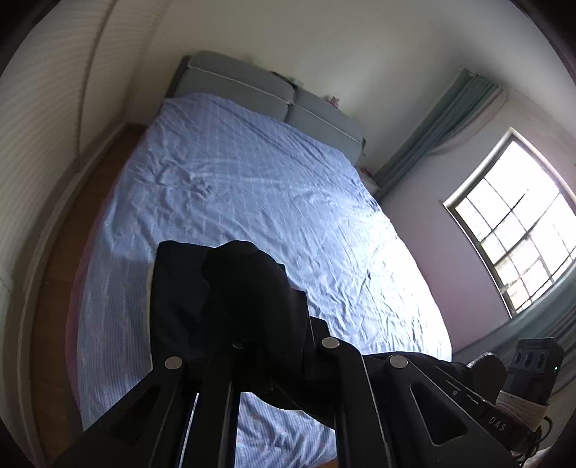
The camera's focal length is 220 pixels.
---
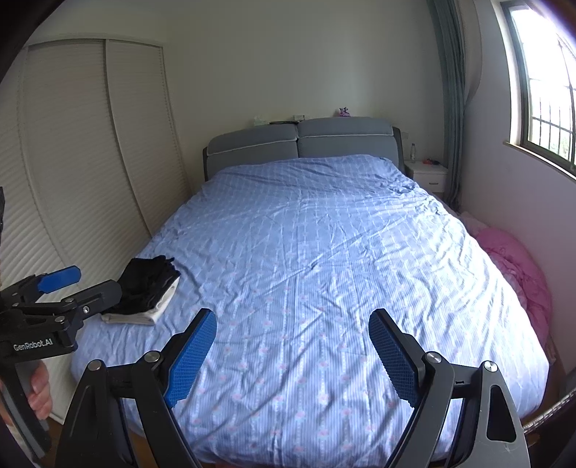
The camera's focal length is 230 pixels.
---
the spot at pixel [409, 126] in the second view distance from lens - 1.94 metres
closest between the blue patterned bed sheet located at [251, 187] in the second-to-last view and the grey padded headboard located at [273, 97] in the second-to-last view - the blue patterned bed sheet
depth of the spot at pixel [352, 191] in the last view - 1.33 metres
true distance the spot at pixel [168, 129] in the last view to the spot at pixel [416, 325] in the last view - 2.79 metres
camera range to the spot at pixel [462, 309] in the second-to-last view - 1.58 metres
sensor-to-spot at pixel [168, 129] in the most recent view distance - 2.13 metres
